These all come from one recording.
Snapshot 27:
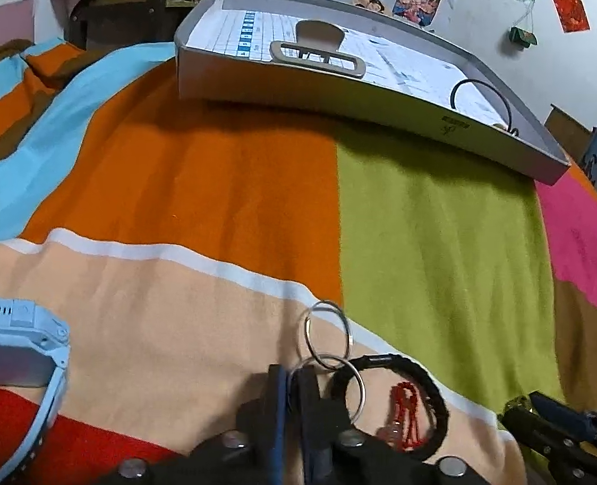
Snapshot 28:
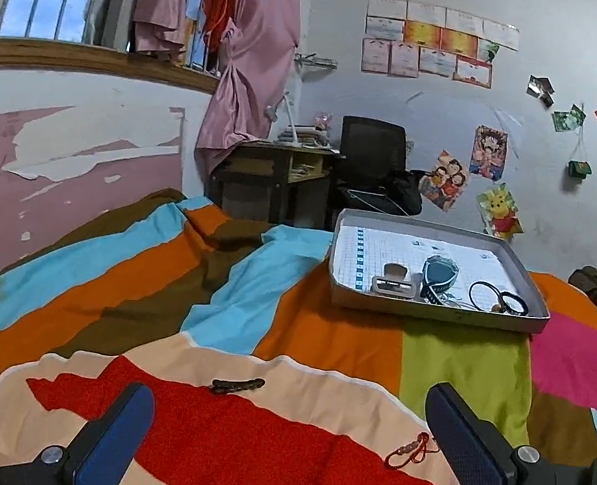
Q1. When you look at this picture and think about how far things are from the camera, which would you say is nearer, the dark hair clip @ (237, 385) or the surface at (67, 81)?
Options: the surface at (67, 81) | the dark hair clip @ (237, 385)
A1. the dark hair clip @ (237, 385)

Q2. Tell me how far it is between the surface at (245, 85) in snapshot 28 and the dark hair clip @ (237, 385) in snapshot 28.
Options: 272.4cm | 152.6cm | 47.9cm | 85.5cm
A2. 152.6cm

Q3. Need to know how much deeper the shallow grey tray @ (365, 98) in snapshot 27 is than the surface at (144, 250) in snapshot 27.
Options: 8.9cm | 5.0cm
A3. 5.0cm

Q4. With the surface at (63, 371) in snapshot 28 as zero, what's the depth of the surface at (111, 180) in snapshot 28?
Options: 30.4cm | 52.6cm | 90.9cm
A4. 52.6cm

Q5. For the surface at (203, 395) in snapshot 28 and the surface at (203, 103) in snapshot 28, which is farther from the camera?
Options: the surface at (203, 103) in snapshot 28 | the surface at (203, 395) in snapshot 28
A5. the surface at (203, 103) in snapshot 28

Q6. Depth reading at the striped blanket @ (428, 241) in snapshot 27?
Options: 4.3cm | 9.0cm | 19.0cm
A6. 19.0cm

